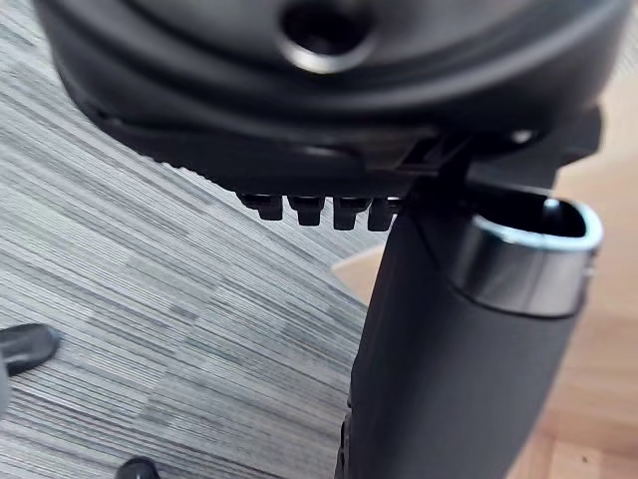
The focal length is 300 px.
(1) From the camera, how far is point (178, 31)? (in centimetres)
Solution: About 3.8 cm
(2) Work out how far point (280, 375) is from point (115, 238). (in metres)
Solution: About 0.399 m
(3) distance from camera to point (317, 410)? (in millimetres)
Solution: About 621 mm
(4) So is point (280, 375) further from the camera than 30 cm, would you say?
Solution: Yes
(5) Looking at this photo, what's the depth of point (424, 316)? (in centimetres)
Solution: About 5.3 cm
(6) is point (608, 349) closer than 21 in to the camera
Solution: Yes
